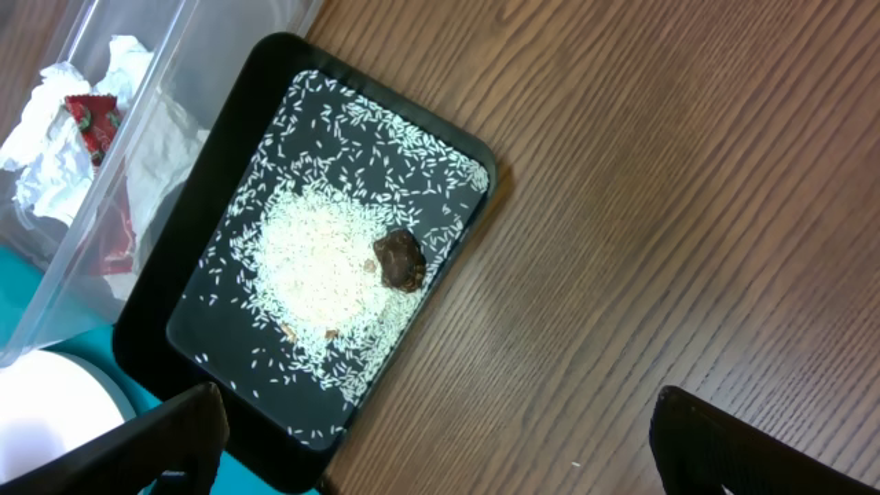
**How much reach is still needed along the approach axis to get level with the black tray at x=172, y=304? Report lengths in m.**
0.229 m

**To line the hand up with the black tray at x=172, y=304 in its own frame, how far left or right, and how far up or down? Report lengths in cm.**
left 21.2 cm, down 11.9 cm

